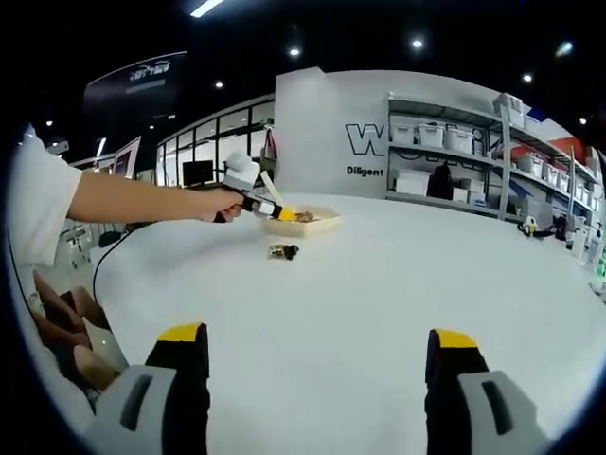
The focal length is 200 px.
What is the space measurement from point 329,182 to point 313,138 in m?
0.66

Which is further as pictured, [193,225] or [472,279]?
[193,225]

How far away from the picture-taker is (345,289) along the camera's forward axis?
0.824ft

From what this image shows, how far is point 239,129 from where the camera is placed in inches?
133.76

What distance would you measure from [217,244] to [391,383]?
1.324 feet

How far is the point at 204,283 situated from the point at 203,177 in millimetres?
2761

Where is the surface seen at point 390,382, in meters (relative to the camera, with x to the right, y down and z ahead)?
(0.060, 0.111, 0.118)

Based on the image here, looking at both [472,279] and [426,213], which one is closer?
[472,279]

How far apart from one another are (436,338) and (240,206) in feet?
1.25

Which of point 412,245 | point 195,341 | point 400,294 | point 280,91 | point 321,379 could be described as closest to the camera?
point 195,341

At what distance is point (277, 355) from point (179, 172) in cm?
560.7

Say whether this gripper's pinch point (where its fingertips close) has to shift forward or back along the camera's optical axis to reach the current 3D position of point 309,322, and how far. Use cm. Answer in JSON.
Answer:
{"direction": "forward", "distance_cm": 6.5}

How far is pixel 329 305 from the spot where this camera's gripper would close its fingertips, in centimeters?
9.5

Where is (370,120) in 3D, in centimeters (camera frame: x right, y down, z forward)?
(77.2, -159.4, 227.1)

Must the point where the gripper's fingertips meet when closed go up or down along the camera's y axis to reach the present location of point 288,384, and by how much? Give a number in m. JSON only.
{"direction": "down", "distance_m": 0.054}

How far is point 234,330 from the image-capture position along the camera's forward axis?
17.4cm

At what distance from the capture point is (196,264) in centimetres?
30.2

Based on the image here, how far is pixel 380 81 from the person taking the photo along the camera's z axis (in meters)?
2.00

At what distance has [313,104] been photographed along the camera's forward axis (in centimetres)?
235.1

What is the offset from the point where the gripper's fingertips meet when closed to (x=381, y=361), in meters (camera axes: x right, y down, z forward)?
(0.047, 0.048, 0.013)

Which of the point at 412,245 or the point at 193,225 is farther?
the point at 193,225

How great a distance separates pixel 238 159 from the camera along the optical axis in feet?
1.11

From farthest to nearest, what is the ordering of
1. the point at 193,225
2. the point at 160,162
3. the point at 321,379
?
the point at 160,162 → the point at 193,225 → the point at 321,379

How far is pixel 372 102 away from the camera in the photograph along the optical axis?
7.099 feet

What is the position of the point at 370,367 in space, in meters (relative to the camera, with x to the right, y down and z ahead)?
(0.048, 0.105, 0.136)

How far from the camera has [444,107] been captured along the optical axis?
4.886 ft

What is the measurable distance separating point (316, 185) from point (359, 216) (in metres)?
2.19
